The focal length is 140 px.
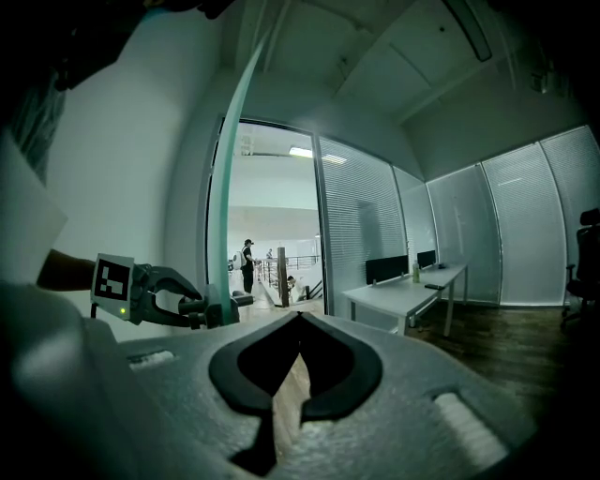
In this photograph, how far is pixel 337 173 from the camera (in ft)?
4.20

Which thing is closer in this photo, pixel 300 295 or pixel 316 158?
pixel 316 158

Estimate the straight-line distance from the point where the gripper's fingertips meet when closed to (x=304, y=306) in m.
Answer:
2.84

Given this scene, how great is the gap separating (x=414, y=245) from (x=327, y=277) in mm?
1458

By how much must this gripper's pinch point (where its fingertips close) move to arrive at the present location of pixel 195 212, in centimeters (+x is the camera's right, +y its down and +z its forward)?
(-68.9, -23.1, 67.8)

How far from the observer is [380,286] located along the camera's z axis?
1.18m

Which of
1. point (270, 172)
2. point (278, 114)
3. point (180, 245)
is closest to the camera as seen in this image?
point (180, 245)

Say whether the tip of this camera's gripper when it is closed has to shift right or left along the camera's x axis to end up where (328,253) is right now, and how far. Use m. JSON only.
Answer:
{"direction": "right", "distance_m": 0.222}

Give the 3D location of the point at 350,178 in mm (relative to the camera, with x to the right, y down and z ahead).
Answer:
(491, -625, 1338)

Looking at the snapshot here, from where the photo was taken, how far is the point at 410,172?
181.9 centimetres

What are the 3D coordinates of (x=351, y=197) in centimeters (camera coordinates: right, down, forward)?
(47.9, -41.4, 130.9)

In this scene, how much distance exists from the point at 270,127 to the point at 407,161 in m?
2.17

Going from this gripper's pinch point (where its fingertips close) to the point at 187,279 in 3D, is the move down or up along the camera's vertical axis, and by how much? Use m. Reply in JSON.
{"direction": "down", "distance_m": 0.199}

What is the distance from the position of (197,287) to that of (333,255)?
1.02m

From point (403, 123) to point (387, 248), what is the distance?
9.297 feet

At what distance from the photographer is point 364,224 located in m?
1.33

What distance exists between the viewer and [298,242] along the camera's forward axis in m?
3.13

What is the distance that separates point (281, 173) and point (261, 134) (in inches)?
38.85

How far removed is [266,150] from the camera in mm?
2692

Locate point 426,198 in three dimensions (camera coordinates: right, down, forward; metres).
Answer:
(2.202, -0.734, 1.979)

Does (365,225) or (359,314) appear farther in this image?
(365,225)

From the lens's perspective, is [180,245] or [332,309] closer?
[180,245]

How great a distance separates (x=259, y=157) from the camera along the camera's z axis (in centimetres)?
286.0

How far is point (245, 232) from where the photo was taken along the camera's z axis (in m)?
2.75

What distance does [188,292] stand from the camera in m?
0.23

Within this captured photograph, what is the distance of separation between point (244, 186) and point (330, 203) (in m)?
2.22

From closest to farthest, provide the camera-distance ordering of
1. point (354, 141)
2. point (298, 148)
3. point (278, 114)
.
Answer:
1. point (278, 114)
2. point (354, 141)
3. point (298, 148)
